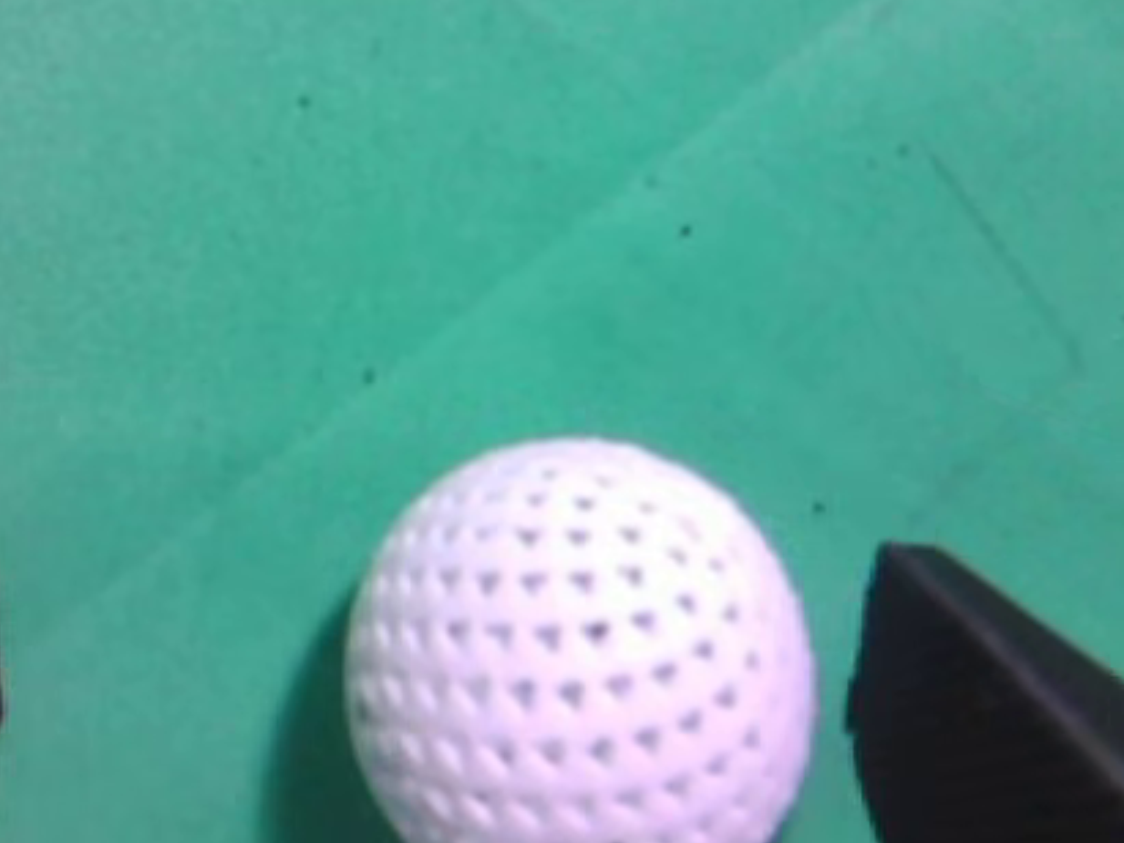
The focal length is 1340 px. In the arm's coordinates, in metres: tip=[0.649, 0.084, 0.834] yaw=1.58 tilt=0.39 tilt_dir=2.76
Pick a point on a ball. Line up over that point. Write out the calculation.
Ball: pixel (581, 685)
Spot straight below the gripper: (435, 646)
Gap right in the image ≈ 0.007 m
Gap up in the image ≈ 0.004 m
Image right, in the arm's axes = (cos(yaw), sin(yaw)) = (cos(1.58), sin(1.58)) = (-0.009, 1.000)
Image up, in the arm's axes = (-sin(yaw), cos(yaw)) = (-1.000, -0.009)
Move = gap right · image right + gap up · image up = 0.007 · (-0.009, 1.000) + 0.004 · (-1.000, -0.009) = (-0.004, 0.007) m
New position = tip + move = (0.649, 0.084) + (-0.004, 0.007) = (0.645, 0.091) m
Length of the move = √((-0.004)² + 0.007²) = 0.008 m
Lined up already (within 0.02 m)? 0.008 < 0.02, so yes
